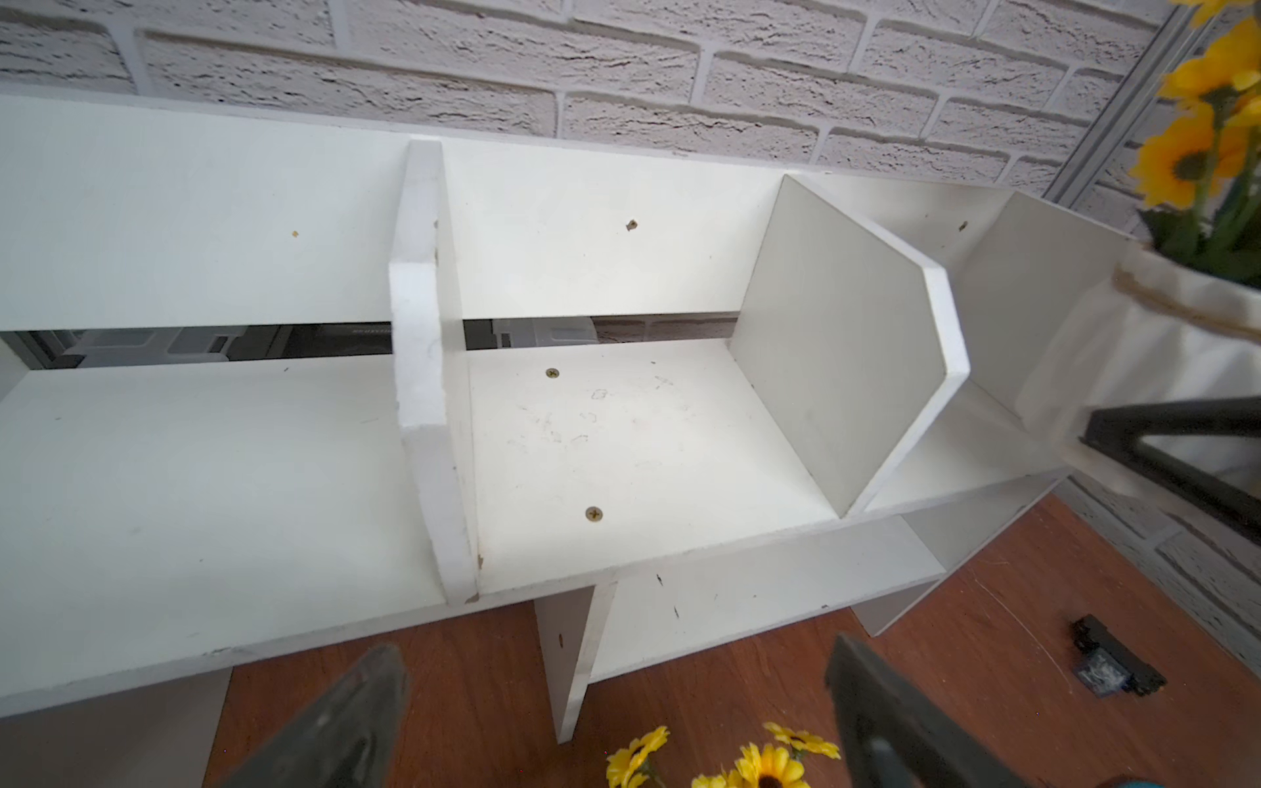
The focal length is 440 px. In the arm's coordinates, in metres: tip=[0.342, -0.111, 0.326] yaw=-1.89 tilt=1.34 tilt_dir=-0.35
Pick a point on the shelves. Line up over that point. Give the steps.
Shelves: pixel (614, 442)
Where the gripper would land: (592, 744)
Error right in the picture ≈ 0.005 m
Error up in the picture ≈ 0.123 m
Picture right, in the arm's axes = (cos(yaw), sin(yaw)) = (cos(-1.89), sin(-1.89)) = (-0.314, -0.949)
Picture up, in the arm's axes = (-sin(yaw), cos(yaw)) = (0.949, -0.314)
Move = error right × picture right + error up × picture up = 0.005 × (-0.314, -0.949) + 0.123 × (0.949, -0.314) = (0.115, -0.043) m
Target = tip + move = (0.342, -0.111) + (0.115, -0.043) = (0.457, -0.154) m
Length of the move = √(0.115² + (-0.043)²) = 0.123 m
Lined up to begin with (within 0.02 m)? 0.123 ≥ 0.02, so no
